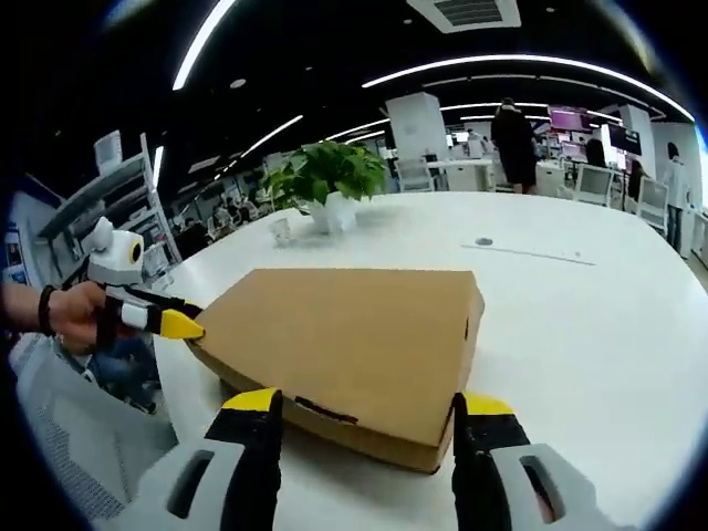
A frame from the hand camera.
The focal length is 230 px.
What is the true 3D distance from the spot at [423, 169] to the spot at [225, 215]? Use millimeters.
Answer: 4489 mm
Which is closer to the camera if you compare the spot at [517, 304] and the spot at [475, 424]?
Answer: The spot at [475, 424]
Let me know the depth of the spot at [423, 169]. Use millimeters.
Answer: 2936 mm
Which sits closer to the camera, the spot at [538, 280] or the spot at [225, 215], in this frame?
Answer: The spot at [538, 280]
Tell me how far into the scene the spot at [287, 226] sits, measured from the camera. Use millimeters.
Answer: 750 mm
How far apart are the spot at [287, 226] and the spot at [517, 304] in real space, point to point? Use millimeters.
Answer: 711 mm
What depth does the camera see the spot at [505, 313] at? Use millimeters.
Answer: 261 mm
